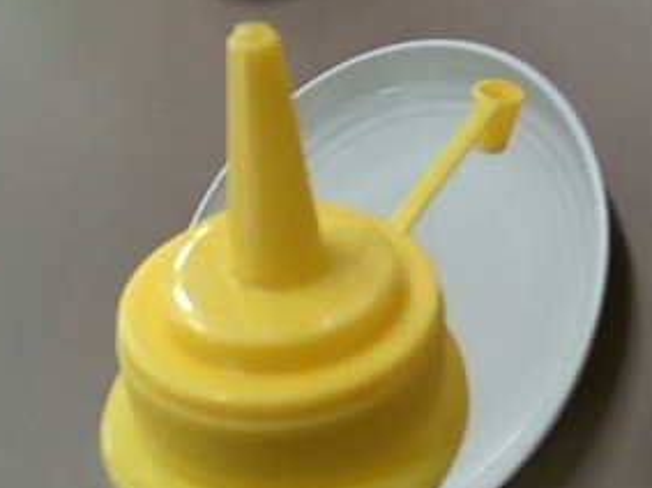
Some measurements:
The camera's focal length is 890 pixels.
For this image, determine the depth of the spot at column 162, row 84.
=> 507 millimeters.
how far the spot at column 162, row 84 from the spot at column 565, row 390
=> 323 millimeters.
Quick one: depth of the spot at column 199, row 19?
=> 509 millimeters.
